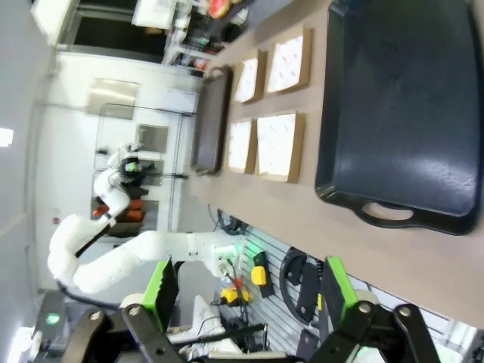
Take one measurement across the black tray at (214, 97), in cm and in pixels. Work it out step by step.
Real span ≈ 40.1 cm
Opposite edges: (204, 173), (218, 68)
Apparent span = √((218 − 204)² + (173 − 68)²) = 106 px
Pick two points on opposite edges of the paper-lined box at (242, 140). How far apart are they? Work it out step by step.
Real span ≈ 15.0 cm
Opposite edges: (240, 173), (244, 119)
Apparent span = √((244 − 240)² + (173 − 119)²) = 54 px
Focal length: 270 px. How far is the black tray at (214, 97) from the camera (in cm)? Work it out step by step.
Depth = focal length × real span / apparent span = 270 × 40.1 / 106 = 102.1 cm
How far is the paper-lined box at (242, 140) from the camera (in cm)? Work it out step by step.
Depth = focal length × real span / apparent span = 270 × 15.0 / 54 = 75.0 cm
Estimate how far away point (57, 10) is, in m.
2.644
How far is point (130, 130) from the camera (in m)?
3.792
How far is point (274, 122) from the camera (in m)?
0.598
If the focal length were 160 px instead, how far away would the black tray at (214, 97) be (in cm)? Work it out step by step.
Depth = focal length × real span / apparent span = 160 × 40.1 / 106 = 60.5 cm
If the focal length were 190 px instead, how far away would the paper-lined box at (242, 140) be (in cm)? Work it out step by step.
Depth = focal length × real span / apparent span = 190 × 15.0 / 54 = 52.8 cm
